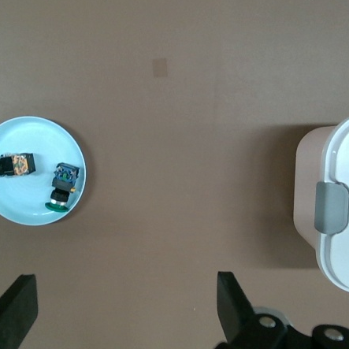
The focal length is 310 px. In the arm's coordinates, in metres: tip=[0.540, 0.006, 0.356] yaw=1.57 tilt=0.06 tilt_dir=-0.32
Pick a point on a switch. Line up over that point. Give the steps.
Switch: at (12, 165)
Spot straight below the gripper: (146, 169)
Gap right in the image ~ -0.219 m
Gap up in the image ~ 0.015 m
Image right, in the arm's axes = (cos(yaw), sin(yaw)) = (cos(1.57), sin(1.57)) = (0.001, 1.000)
Image up, in the arm's axes = (-sin(yaw), cos(yaw)) = (-1.000, 0.001)
Move = gap right * image right + gap up * image up = -0.219 * (0.001, 1.000) + 0.015 * (-1.000, 0.001) = (-0.015, -0.219) m
Goal = tip + move = (0.540, 0.006) + (-0.015, -0.219) = (0.525, -0.213) m
Distance to move = sqrt((-0.015)**2 + (-0.219)**2) = 0.220 m
Lined up before the move (within 0.02 m)? 0.220 >= 0.02, so no
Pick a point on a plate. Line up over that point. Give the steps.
Plate: at (28, 132)
Spot straight below the gripper: (146, 169)
Gap right in the image ~ -0.198 m
Gap up in the image ~ 0.068 m
Image right, in the arm's axes = (cos(yaw), sin(yaw)) = (cos(1.57), sin(1.57)) = (0.001, 1.000)
Image up, in the arm's axes = (-sin(yaw), cos(yaw)) = (-1.000, 0.001)
Move = gap right * image right + gap up * image up = -0.198 * (0.001, 1.000) + 0.068 * (-1.000, 0.001) = (-0.068, -0.198) m
Goal = tip + move = (0.540, 0.006) + (-0.068, -0.198) = (0.472, -0.192) m
Distance to move = sqrt((-0.068)**2 + (-0.198)**2) = 0.209 m
Lined up before the move (within 0.02 m)? 0.209 >= 0.02, so no
